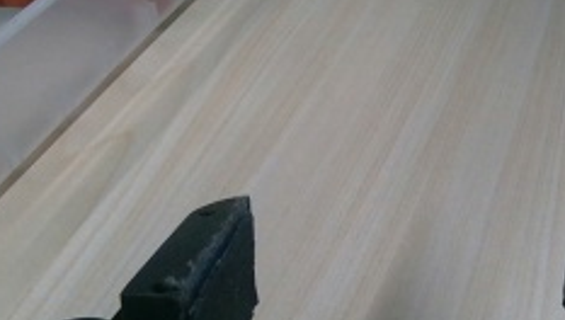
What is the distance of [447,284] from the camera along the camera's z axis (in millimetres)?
162

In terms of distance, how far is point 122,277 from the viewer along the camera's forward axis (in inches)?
6.58

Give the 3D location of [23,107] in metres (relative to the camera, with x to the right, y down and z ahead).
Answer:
(-0.078, -0.015, 0.175)

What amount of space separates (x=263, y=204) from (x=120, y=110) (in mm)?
68

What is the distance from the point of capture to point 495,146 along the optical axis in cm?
19.7

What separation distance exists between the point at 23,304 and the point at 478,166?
0.157 m

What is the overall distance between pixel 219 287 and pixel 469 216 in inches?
4.87

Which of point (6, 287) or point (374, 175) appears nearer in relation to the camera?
point (6, 287)

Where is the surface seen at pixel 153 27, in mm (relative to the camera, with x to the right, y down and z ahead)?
(-50, -53, 227)

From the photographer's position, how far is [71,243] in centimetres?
17.5

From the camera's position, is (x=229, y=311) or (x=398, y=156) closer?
(x=229, y=311)

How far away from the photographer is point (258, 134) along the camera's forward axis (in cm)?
20.1

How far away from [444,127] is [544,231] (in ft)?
0.183

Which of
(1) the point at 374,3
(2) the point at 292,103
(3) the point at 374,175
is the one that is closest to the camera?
(3) the point at 374,175

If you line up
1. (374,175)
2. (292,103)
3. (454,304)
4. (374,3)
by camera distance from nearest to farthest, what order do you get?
(454,304)
(374,175)
(292,103)
(374,3)

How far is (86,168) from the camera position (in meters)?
0.193

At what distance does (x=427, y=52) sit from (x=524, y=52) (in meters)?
0.046

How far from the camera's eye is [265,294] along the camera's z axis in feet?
0.533

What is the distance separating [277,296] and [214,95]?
0.288 ft

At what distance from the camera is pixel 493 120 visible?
0.673 feet

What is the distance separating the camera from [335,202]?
182 mm

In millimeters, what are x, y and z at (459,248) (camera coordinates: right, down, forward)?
(60, 30, 170)

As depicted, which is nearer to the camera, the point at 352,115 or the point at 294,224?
the point at 294,224
